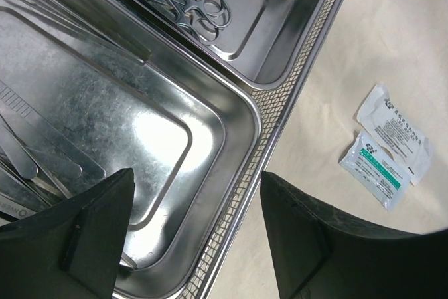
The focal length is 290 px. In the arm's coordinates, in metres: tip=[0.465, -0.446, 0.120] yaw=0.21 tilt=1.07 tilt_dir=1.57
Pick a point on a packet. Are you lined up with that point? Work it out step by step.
Packet: at (368, 163)
Spot straight below the gripper: (159, 180)
Error right in the picture ≈ 0.235 m
Error up in the picture ≈ 0.022 m
Picture right, in the arm's axes = (cos(yaw), sin(yaw)) = (cos(0.21), sin(0.21)) = (0.978, 0.208)
Picture up, in the arm's axes = (-sin(yaw), cos(yaw)) = (-0.208, 0.978)
Move = error right × picture right + error up × picture up = 0.235 × (0.978, 0.208) + 0.022 × (-0.208, 0.978) = (0.225, 0.070) m
New position = tip + move = (0.465, -0.446) + (0.225, 0.070) = (0.690, -0.376) m
Length of the move = √(0.225² + 0.070²) = 0.236 m
Lined up (within 0.02 m)? 0.236 ≥ 0.02, so no
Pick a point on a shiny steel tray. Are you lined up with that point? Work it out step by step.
Shiny steel tray: at (152, 115)
Spot straight below the gripper: (159, 180)
Error right in the picture ≈ -0.008 m
Error up in the picture ≈ 0.051 m
Picture right, in the arm's axes = (cos(yaw), sin(yaw)) = (cos(0.21), sin(0.21)) = (0.978, 0.208)
Picture up, in the arm's axes = (-sin(yaw), cos(yaw)) = (-0.208, 0.978)
Move = error right × picture right + error up × picture up = -0.008 × (0.978, 0.208) + 0.051 × (-0.208, 0.978) = (-0.018, 0.048) m
New position = tip + move = (0.465, -0.446) + (-0.018, 0.048) = (0.447, -0.398) m
Length of the move = √((-0.018)² + 0.048²) = 0.051 m
Lined up (within 0.02 m)? 0.051 ≥ 0.02, so no
